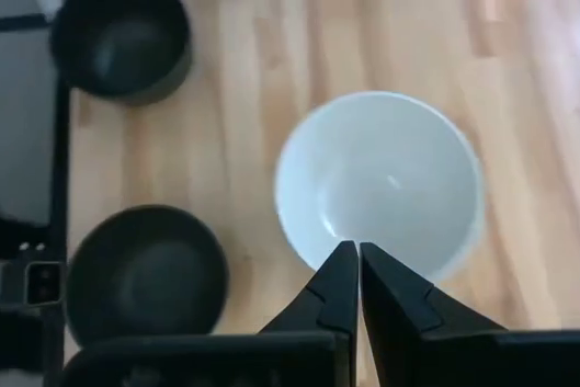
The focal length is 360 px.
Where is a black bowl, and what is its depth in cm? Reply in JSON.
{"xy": [149, 272], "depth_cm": 37.6}
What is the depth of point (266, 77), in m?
0.448
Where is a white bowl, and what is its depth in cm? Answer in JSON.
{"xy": [378, 179], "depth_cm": 35.7}
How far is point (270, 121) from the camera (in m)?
0.436
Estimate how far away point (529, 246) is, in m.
0.415
